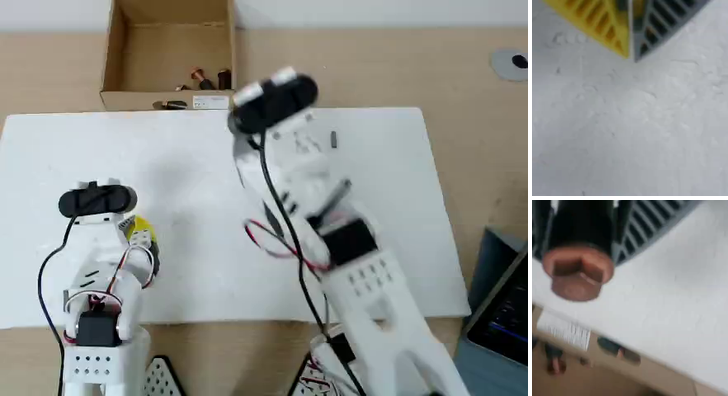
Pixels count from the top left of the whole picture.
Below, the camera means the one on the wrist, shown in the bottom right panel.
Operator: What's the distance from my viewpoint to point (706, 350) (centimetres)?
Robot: 28.4 cm.
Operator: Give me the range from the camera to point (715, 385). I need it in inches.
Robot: 9.9 in.
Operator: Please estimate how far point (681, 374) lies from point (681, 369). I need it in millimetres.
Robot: 7 mm.
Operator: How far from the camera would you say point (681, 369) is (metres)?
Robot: 0.269 m.
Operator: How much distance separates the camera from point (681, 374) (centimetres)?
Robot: 26.4 cm.
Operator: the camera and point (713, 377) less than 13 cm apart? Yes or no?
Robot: No.
